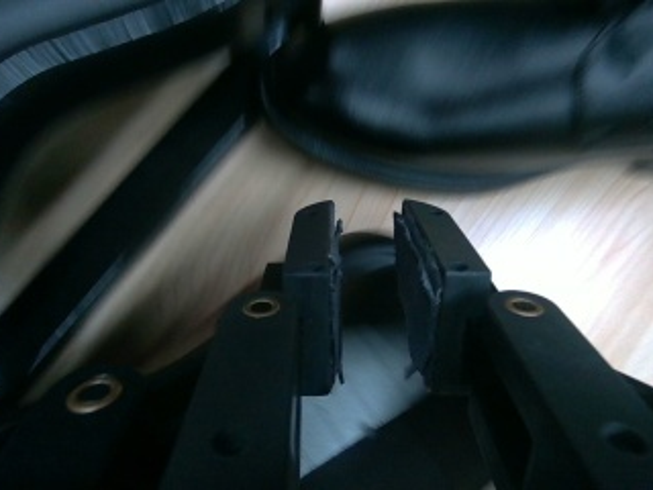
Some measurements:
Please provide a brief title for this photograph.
Gripper Above a Wood-Grain Surface

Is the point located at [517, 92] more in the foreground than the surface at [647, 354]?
yes

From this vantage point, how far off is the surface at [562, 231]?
roughly 22.5 cm

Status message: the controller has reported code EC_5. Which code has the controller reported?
The controller has reported code EC_5.

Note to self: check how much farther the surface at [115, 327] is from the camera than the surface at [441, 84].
roughly 4.3 cm

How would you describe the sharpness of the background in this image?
The background is noticeably blurred, apparently by motion.

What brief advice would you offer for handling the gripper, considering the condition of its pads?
Avoid further wear to the frayed pads.

